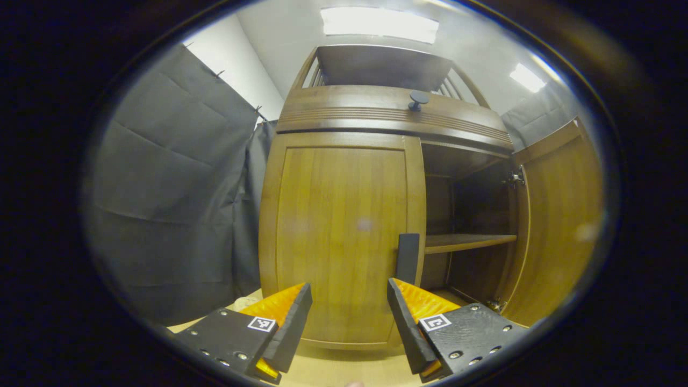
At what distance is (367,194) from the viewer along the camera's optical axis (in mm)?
226

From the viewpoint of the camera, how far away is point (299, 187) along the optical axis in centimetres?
23.1

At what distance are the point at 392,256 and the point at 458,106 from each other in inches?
13.86

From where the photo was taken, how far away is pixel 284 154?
0.238 metres

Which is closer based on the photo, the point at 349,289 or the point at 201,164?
the point at 349,289

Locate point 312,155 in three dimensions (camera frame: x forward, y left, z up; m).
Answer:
(0.235, 0.045, 0.067)

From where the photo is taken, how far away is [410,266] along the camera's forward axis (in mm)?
184

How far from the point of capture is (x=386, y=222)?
8.69 inches

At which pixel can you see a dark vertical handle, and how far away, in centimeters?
[408,257], 18.7 centimeters

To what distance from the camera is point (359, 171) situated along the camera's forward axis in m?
0.230

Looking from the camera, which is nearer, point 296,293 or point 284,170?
point 296,293

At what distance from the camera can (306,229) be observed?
8.82 inches

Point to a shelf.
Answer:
(463, 242)

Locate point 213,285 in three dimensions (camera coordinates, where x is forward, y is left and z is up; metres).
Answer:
(0.500, 0.581, -0.449)

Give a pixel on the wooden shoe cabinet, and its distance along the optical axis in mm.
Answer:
(387,113), 246 mm

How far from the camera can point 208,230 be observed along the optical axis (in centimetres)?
57.8

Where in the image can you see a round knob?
(418, 99)

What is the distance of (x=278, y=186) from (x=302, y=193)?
39mm

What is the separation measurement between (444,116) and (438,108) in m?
0.024

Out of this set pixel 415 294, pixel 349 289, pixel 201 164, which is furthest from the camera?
pixel 201 164

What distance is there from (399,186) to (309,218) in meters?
0.132
